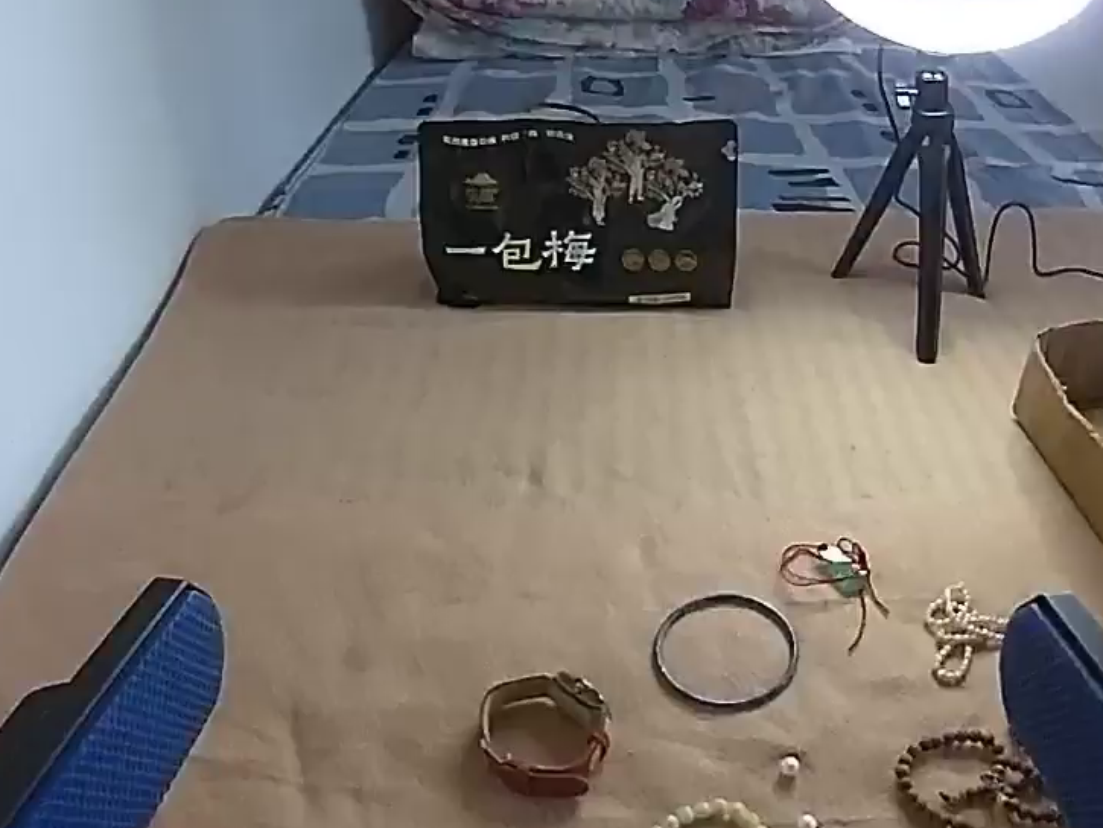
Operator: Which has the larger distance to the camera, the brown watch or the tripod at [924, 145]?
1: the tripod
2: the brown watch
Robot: 1
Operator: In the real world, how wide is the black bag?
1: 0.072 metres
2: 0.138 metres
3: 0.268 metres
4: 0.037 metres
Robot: 2
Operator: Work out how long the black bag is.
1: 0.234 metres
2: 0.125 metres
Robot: 1
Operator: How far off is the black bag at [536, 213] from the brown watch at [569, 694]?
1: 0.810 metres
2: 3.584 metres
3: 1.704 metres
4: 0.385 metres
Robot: 4
